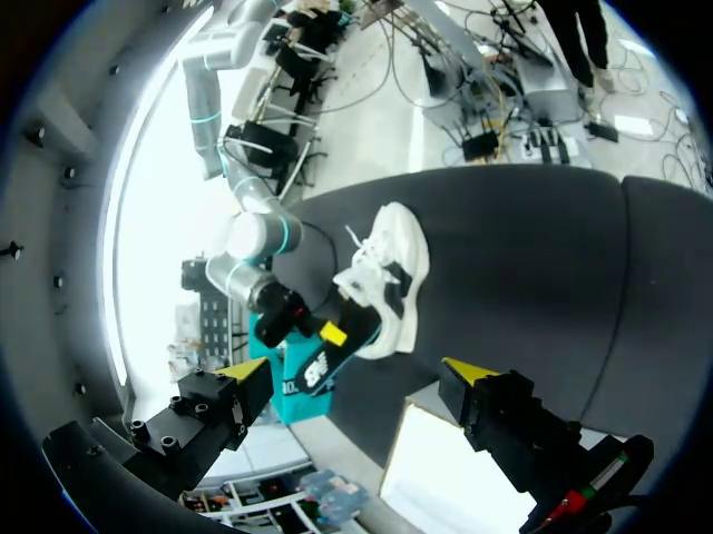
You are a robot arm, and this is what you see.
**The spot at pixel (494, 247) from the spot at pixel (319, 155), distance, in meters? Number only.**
2.565

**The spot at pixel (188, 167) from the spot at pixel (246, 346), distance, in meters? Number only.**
2.732

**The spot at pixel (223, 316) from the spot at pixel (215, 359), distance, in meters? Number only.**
0.865

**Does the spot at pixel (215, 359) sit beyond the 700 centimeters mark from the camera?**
no

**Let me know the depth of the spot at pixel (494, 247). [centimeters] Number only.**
31.3

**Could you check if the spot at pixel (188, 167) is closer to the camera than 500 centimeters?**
yes

